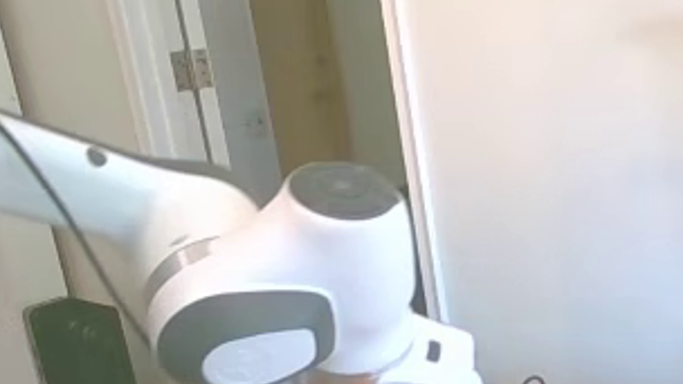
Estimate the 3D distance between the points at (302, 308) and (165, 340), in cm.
8.3
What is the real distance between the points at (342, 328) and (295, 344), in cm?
4.0
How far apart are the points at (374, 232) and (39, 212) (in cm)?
21.4
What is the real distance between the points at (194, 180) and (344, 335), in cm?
15.1
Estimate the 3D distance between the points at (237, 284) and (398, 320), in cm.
11.8
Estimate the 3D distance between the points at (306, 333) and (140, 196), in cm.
15.4
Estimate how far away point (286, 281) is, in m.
0.541
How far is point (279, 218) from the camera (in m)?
0.542
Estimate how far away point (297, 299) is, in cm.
54.0
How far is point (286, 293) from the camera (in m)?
0.538
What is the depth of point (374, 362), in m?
0.606
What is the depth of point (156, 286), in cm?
55.0
